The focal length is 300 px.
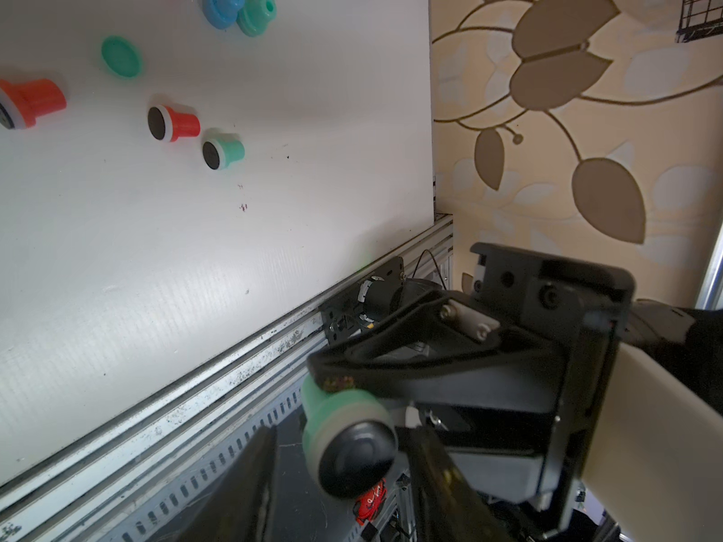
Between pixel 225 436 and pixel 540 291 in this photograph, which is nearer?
pixel 540 291

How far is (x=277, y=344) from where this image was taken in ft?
1.24

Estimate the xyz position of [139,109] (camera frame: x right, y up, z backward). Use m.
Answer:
(-0.180, 0.122, -0.234)

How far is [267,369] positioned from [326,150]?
0.27 meters

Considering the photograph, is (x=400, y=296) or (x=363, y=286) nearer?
(x=400, y=296)

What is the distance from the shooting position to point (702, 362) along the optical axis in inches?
5.61

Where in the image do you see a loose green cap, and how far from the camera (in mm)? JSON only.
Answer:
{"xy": [121, 56], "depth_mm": 219}

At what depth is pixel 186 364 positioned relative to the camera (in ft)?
0.97

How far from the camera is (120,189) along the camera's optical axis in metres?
0.23

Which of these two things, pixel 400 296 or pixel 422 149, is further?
pixel 422 149

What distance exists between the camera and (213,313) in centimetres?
31.0

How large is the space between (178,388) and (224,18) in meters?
0.33

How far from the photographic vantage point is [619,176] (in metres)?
0.49

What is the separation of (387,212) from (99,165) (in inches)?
14.82

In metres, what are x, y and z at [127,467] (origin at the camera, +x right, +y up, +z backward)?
(-0.222, -0.173, -0.273)

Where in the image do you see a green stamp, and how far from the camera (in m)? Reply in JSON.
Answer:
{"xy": [346, 436], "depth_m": 0.088}

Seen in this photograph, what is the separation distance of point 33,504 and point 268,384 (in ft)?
0.69

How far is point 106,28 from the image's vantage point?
8.35 inches

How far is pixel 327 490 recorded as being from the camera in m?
0.09
